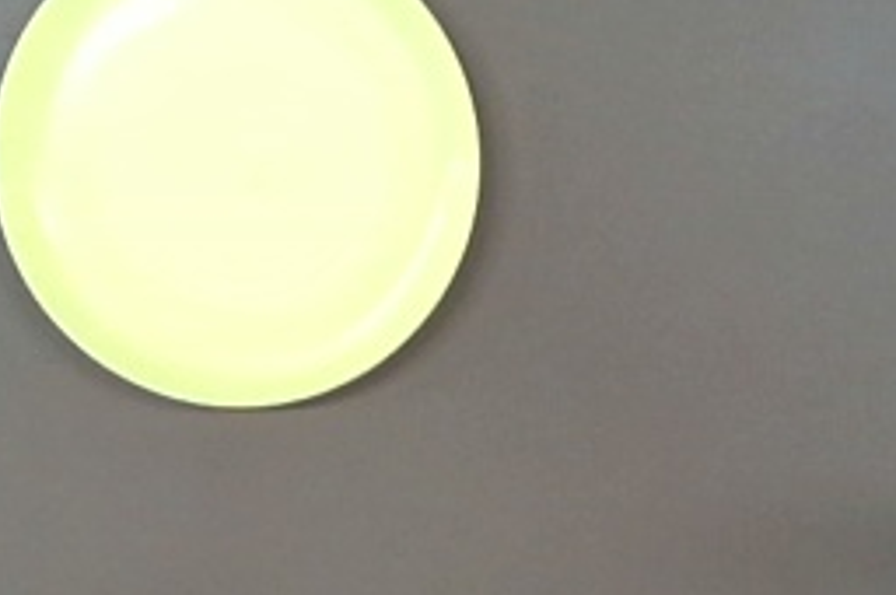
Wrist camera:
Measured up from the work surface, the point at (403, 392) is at 0.0 inches.
